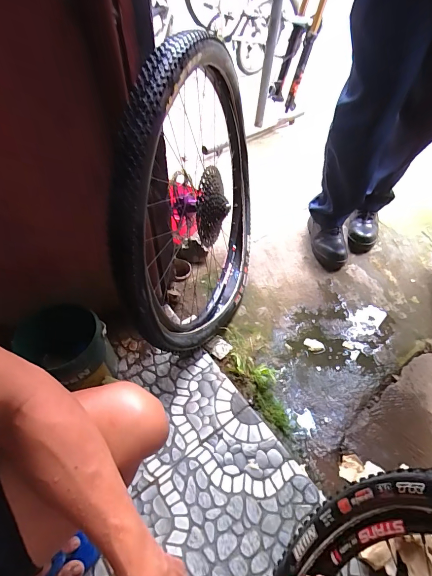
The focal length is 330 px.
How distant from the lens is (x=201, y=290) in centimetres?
106.0

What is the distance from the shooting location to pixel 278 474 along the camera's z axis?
2.289ft

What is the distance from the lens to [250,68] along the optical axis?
2.344 m

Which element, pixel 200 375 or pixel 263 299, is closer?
pixel 200 375

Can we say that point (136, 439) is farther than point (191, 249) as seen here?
No

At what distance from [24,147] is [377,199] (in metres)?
1.055

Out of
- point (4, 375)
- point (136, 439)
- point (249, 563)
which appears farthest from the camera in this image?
point (249, 563)

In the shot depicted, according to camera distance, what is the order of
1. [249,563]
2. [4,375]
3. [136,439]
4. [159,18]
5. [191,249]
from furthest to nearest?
[159,18]
[191,249]
[249,563]
[136,439]
[4,375]

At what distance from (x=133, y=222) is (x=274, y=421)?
562 mm

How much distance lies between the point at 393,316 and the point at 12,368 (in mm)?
1000

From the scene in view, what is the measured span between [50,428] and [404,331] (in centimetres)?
95.7

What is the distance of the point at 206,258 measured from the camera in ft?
3.662

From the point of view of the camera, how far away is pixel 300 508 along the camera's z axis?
0.664m

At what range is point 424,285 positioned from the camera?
3.624 feet

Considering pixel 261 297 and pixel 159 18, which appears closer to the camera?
pixel 261 297

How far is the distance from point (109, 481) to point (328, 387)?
641 mm

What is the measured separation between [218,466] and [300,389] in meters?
0.281

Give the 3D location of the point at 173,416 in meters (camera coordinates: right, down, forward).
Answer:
(-0.098, 0.297, 0.769)

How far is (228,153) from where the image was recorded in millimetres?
1563

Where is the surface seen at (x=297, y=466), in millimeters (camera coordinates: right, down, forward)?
(173, 380, 710)

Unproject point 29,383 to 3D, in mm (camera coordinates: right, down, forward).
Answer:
(-197, 101, 353)

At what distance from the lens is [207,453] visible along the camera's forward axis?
725 mm

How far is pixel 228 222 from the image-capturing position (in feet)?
3.397
